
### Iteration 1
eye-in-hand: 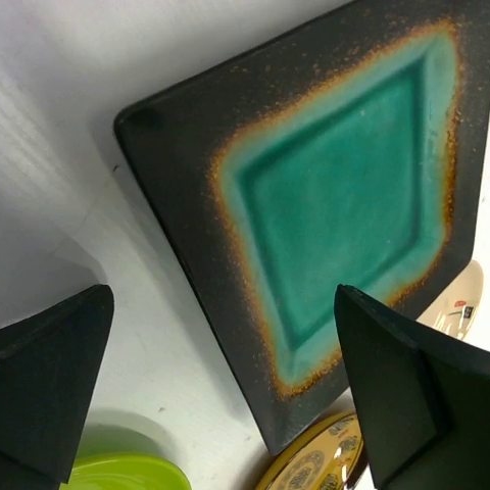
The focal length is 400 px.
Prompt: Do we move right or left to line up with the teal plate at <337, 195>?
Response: Hmm, right.


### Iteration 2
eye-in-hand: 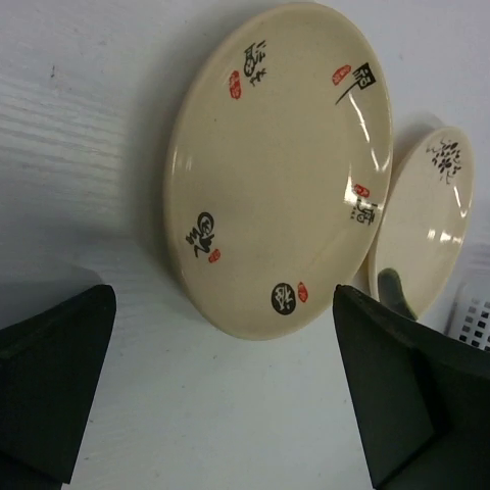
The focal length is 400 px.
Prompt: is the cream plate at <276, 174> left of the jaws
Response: no

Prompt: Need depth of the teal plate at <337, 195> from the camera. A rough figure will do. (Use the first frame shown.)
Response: 19 cm from the camera.

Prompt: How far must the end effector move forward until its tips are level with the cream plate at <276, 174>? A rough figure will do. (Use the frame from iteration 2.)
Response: About 6 cm.

